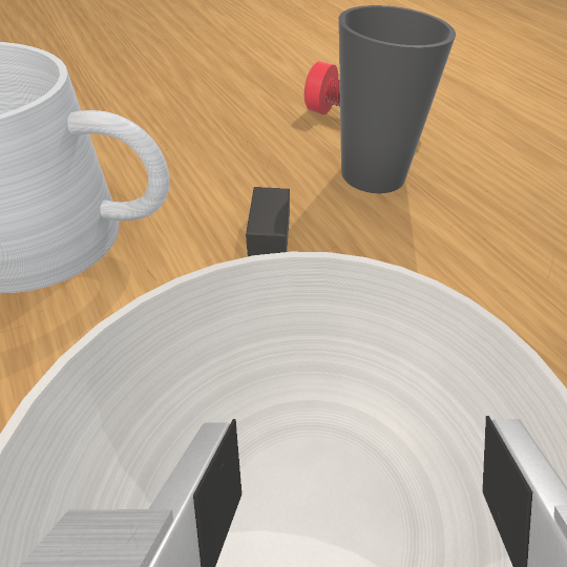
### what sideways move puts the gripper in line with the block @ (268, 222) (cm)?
Maybe 4.9 cm to the left.

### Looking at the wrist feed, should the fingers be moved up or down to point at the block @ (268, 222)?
Direction: up.

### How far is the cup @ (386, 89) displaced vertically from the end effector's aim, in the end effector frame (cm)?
11.2 cm up in the tool frame.

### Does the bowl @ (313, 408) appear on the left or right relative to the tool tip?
I'd say left.

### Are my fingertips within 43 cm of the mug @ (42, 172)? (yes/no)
yes

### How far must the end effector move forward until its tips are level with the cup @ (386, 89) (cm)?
The cup @ (386, 89) is 17.1 cm ahead.

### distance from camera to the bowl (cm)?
Roughly 18.7 cm.

